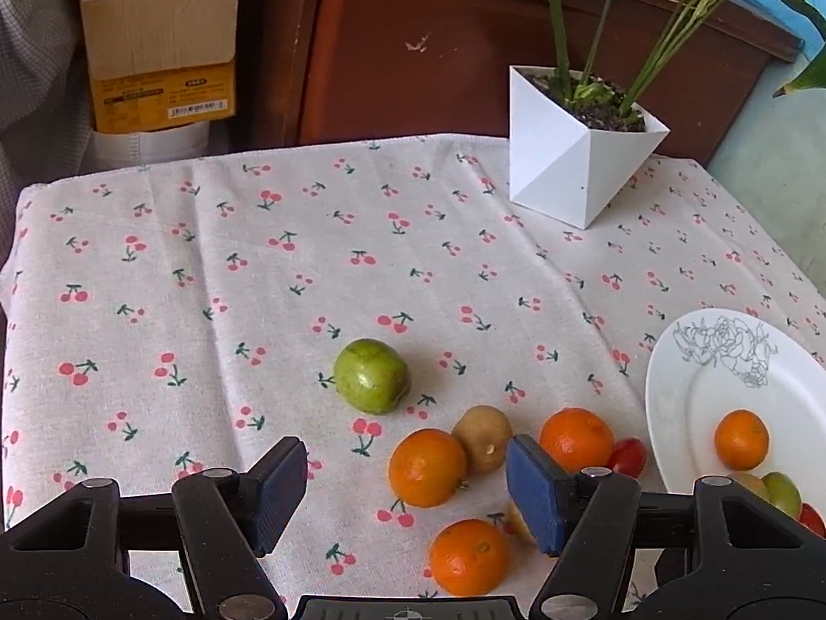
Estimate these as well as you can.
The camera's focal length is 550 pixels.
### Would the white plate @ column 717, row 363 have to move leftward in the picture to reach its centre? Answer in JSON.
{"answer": "yes"}

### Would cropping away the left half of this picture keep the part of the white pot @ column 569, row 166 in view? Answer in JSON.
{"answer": "yes"}

